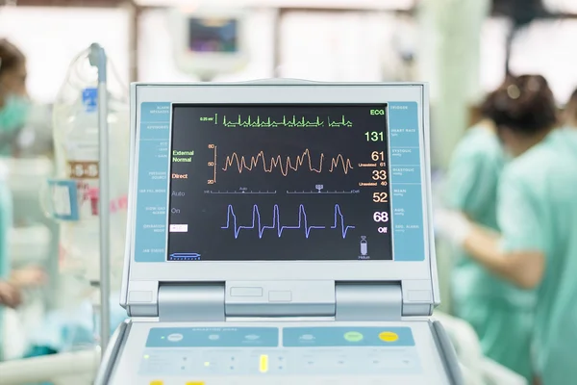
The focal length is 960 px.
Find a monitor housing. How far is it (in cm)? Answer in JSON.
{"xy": [265, 268], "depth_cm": 105.3}
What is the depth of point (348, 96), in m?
1.077
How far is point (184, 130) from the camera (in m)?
1.073
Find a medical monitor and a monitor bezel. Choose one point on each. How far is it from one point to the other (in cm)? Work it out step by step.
Medical monitor: pixel (279, 184), depth ≈ 107.1 cm
Monitor bezel: pixel (282, 268), depth ≈ 105.3 cm
Offset in the image plane ≈ 9.2 cm
Depth offset = 107.1 - 105.3 = 1.8 cm
Distance = √(offset in the image plane² + depth offset²) = √(9.2² + 1.8²) = 9.4 cm
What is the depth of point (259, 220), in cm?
106.2
